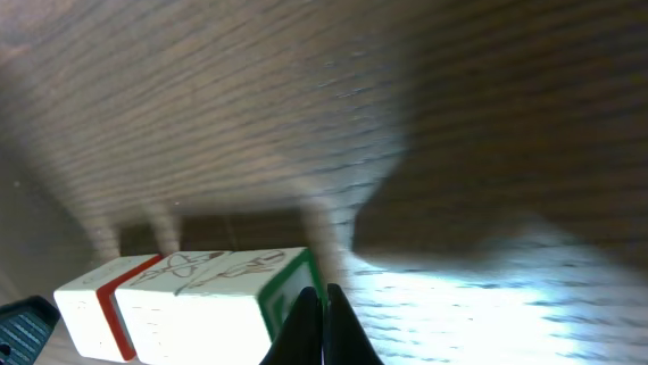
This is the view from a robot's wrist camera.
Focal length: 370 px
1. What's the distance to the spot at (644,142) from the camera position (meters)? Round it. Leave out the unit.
0.07
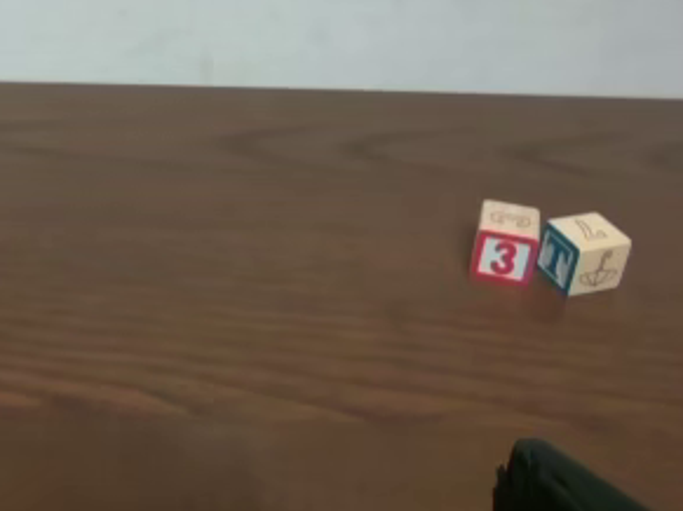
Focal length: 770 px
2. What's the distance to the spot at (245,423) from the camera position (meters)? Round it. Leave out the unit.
0.32
